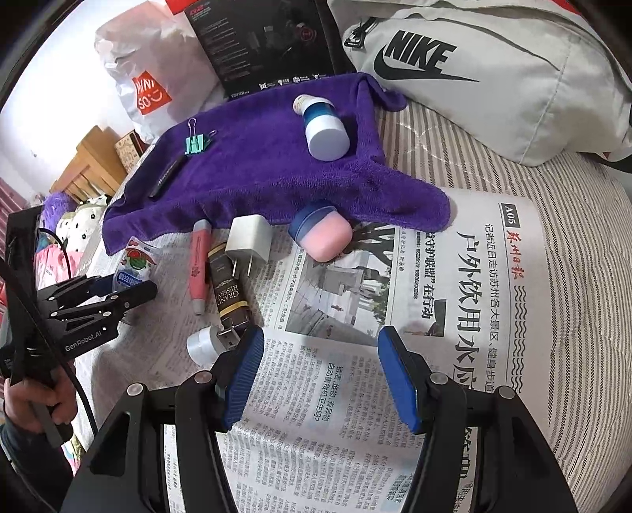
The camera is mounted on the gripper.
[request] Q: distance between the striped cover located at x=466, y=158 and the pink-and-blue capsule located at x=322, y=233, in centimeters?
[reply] Approximately 16.0 cm
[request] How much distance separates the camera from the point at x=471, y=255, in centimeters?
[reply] Approximately 13.6 cm
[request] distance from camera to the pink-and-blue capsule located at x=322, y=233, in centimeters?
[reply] Approximately 15.4 cm
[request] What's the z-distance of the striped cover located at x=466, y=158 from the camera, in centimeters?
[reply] Approximately 18.1 cm
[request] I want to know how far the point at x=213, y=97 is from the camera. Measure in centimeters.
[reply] Approximately 34.5 cm
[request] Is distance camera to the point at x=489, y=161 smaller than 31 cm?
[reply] Yep
